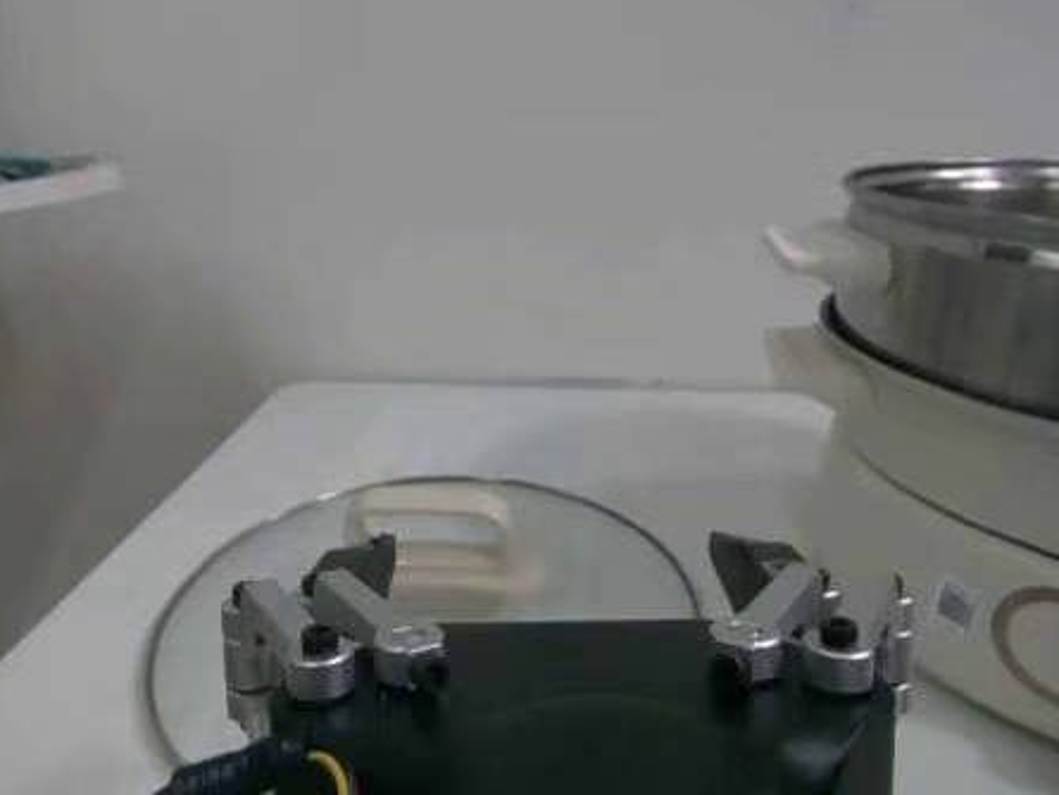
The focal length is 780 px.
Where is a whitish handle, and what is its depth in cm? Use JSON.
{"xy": [826, 251], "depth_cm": 35.9}
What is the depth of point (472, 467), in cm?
58.0
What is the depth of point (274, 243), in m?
0.722
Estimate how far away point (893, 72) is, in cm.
62.5
